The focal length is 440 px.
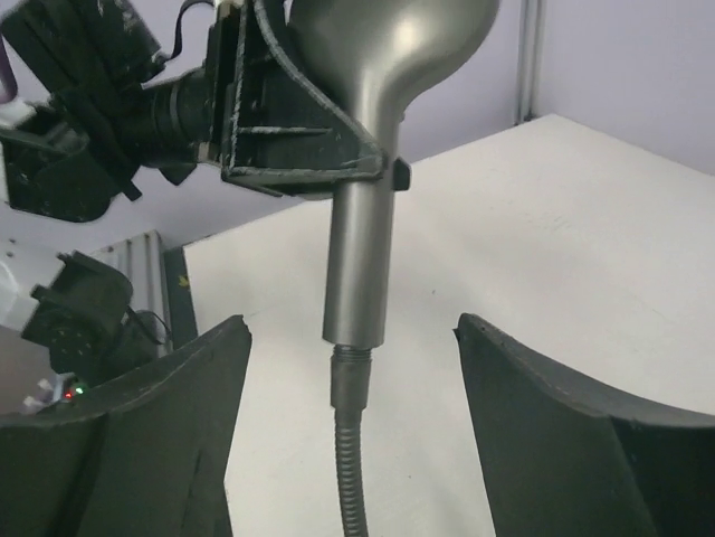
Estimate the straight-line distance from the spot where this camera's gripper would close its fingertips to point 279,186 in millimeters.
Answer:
123

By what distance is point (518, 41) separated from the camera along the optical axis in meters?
0.800

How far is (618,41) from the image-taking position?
67.9 cm

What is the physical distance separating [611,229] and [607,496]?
56.3 cm

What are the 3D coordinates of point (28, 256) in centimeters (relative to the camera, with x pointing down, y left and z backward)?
(-1.5, 28.7, -37.5)

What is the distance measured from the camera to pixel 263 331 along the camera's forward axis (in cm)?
50.8

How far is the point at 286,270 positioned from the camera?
591mm

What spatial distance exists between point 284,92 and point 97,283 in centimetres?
29.0

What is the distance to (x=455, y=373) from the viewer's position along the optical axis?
0.420m

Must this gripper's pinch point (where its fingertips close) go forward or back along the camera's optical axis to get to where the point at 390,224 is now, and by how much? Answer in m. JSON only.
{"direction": "forward", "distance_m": 0.073}

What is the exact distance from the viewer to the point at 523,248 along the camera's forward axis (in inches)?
21.33

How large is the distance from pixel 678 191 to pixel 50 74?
0.695 m

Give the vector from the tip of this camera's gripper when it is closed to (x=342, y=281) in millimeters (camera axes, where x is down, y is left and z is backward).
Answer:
(-14, 7, -69)

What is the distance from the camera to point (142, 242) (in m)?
0.706

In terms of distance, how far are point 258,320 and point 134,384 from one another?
0.443m

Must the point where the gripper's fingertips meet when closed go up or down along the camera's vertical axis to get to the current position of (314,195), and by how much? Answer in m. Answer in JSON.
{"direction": "up", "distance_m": 0.063}

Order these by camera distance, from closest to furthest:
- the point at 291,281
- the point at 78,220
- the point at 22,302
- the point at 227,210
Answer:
the point at 78,220 → the point at 22,302 → the point at 291,281 → the point at 227,210

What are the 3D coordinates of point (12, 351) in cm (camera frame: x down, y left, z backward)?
(10.0, 44.8, -55.9)

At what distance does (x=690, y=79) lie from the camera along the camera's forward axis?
600mm

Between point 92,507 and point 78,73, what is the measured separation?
28.2 cm

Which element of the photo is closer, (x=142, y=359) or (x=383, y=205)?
(x=383, y=205)

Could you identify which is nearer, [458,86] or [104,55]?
[104,55]

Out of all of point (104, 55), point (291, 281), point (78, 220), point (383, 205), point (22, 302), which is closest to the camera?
point (383, 205)

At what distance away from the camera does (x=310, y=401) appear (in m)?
0.424

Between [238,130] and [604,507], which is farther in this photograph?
[238,130]

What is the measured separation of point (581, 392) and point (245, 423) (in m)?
0.386

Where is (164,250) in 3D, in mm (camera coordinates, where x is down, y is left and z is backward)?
(-42, 331, -741)
